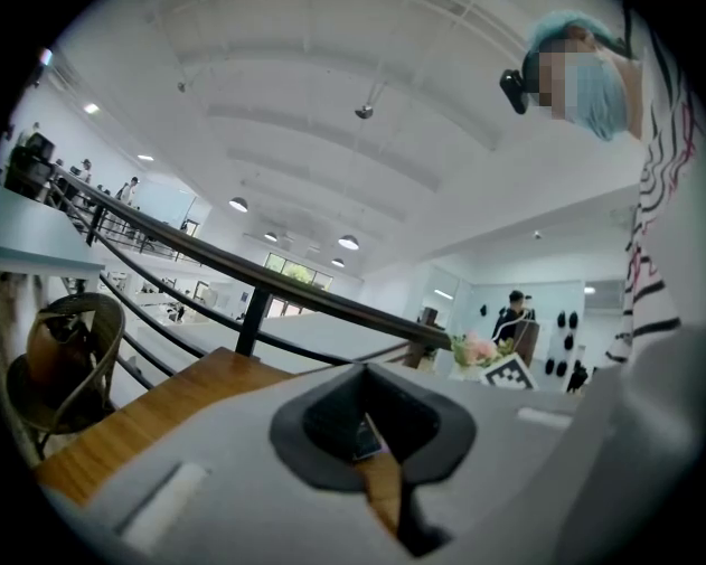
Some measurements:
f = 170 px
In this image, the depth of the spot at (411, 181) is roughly 133.3 in.
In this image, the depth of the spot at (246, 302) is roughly 283.6 in.
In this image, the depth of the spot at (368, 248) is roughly 267.2 in.
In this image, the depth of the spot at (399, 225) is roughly 199.5 in.
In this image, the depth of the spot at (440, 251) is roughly 103.4 in.
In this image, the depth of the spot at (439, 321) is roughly 160.8 in.
